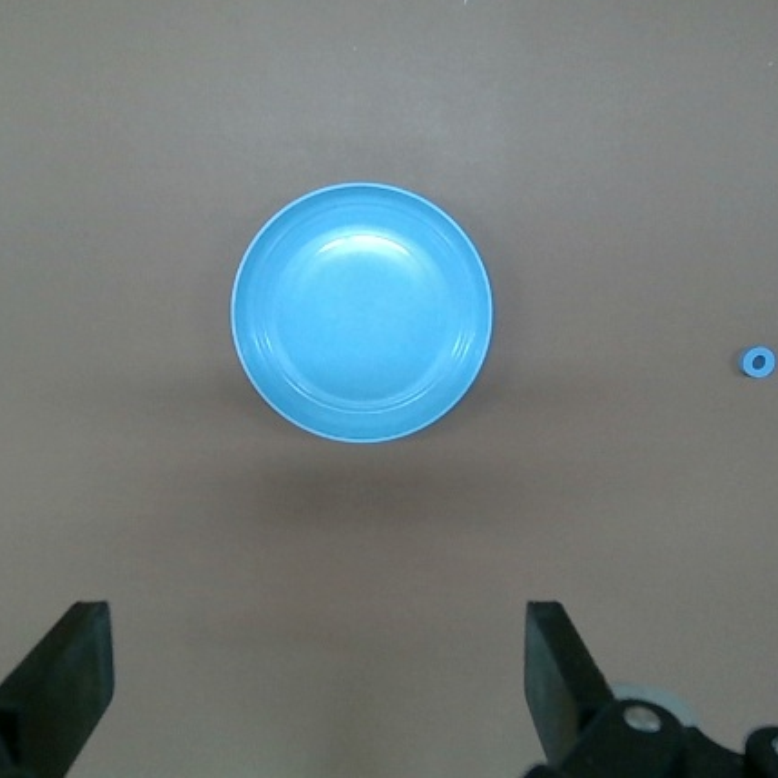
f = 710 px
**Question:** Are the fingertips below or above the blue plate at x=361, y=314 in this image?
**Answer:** below

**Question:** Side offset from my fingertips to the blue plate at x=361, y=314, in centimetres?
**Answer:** right: 0.7 centimetres

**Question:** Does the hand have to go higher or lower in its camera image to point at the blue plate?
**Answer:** up

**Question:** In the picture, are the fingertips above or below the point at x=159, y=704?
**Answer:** above

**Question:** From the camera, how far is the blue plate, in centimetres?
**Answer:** ~54.9 centimetres

